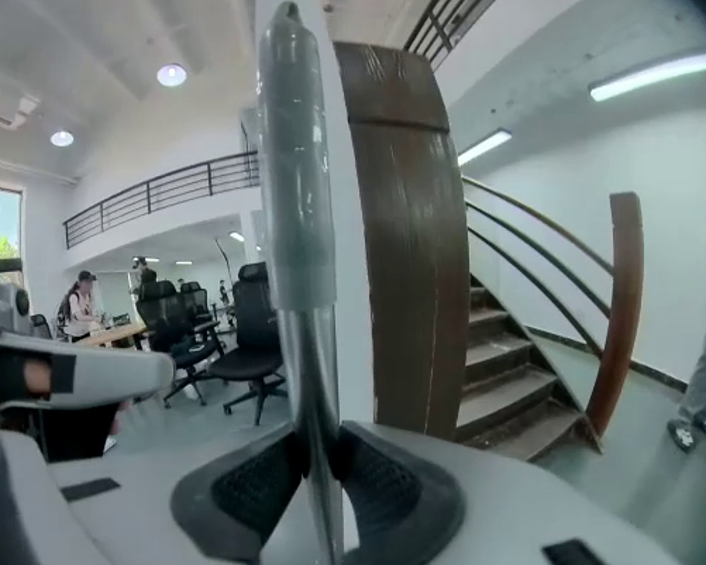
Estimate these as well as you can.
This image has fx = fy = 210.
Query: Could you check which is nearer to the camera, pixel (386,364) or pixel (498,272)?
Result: Pixel (386,364)
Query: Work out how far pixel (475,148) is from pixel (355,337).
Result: Approx. 300.5 centimetres
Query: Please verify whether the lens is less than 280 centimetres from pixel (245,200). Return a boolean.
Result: False
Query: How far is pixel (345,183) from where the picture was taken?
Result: Approx. 21.4 centimetres
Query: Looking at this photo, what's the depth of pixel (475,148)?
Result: Approx. 224.3 centimetres
